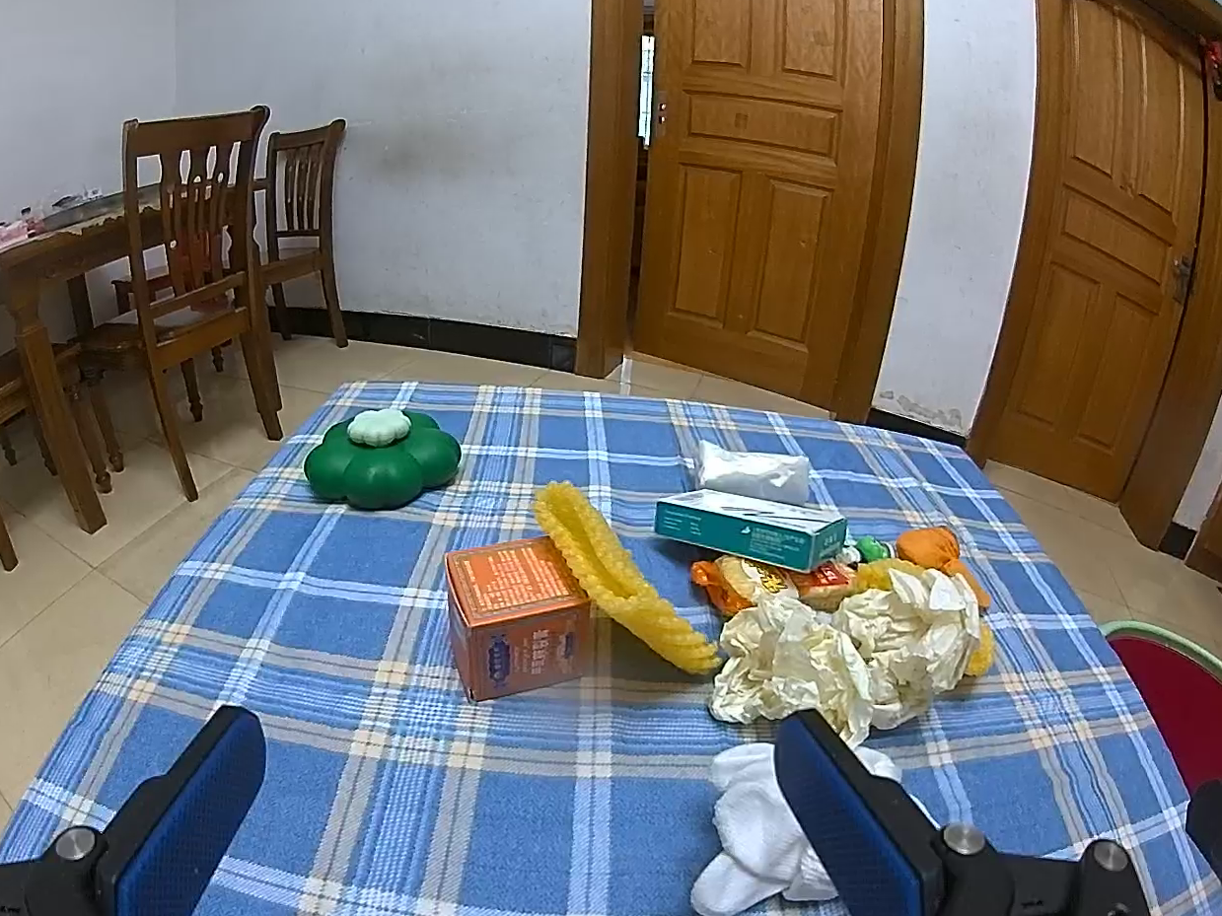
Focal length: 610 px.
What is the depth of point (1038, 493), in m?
1.501
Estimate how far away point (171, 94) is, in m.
1.912
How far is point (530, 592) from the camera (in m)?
0.227
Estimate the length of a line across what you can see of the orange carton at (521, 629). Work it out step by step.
Real size ≈ 6.0 cm
Endpoints: (505, 543), (532, 687)
Size in the image = √((532 − 505)² + (687 − 543)²) = 147 px
